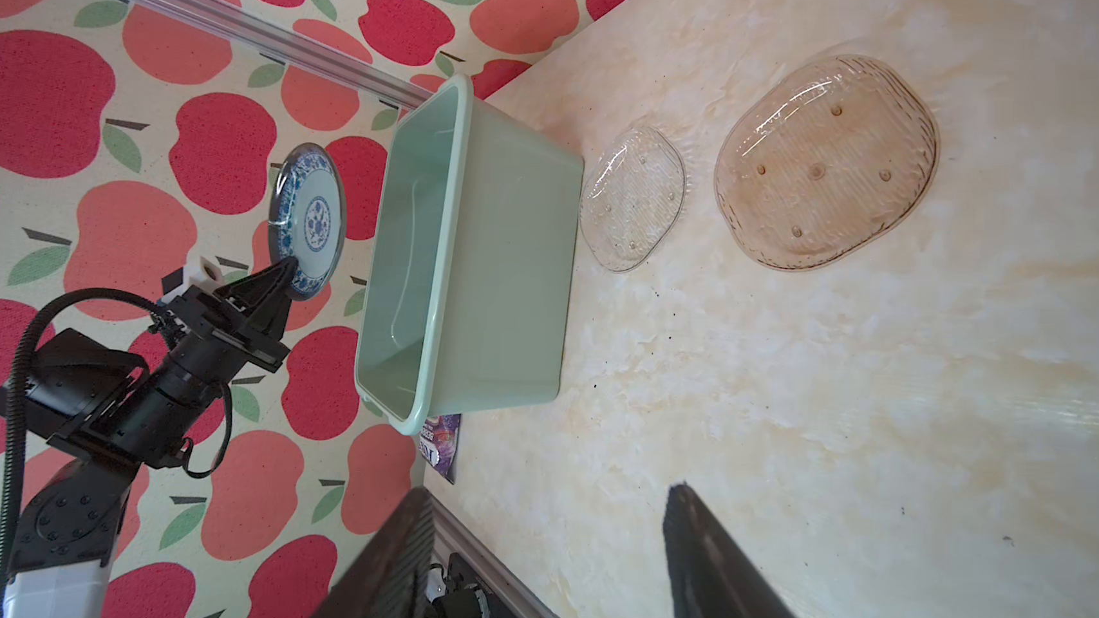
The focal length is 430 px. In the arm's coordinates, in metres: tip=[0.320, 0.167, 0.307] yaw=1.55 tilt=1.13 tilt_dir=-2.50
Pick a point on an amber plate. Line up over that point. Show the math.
Amber plate: pixel (825, 163)
Going straight down, the gripper lands at: (922, 449)
Gap right in the image ≈ -0.014 m
Gap up in the image ≈ 0.194 m
Image right, in the arm's axes = (cos(yaw), sin(yaw)) = (cos(1.55), sin(1.55)) = (0.021, 1.000)
Image up, in the arm's axes = (-sin(yaw), cos(yaw)) = (-1.000, 0.021)
Move = gap right · image right + gap up · image up = -0.014 · (0.021, 1.000) + 0.194 · (-1.000, 0.021) = (-0.194, -0.010) m
Target = tip + move = (0.320, 0.167) + (-0.194, -0.010) = (0.126, 0.157) m
Distance to move = √((-0.194)² + (-0.010)²) = 0.194 m
Lined up before moving (within 0.02 m)? 0.194 ≥ 0.02, so no
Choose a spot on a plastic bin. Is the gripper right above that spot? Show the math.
Plastic bin: pixel (490, 231)
Going straight down, the gripper lands at: (922, 449)
Gap right in the image ≈ -0.294 m
Gap up in the image ≈ 0.201 m
Image right, in the arm's axes = (cos(yaw), sin(yaw)) = (cos(1.55), sin(1.55)) = (0.021, 1.000)
Image up, in the arm's axes = (-sin(yaw), cos(yaw)) = (-1.000, 0.021)
Move = gap right · image right + gap up · image up = -0.294 · (0.021, 1.000) + 0.201 · (-1.000, 0.021) = (-0.207, -0.290) m
Target = tip + move = (0.320, 0.167) + (-0.207, -0.290) = (0.113, -0.123) m
Distance to move = √((-0.207)² + (-0.290)²) = 0.356 m
Lined up (within 0.02 m)? 0.356 ≥ 0.02, so no
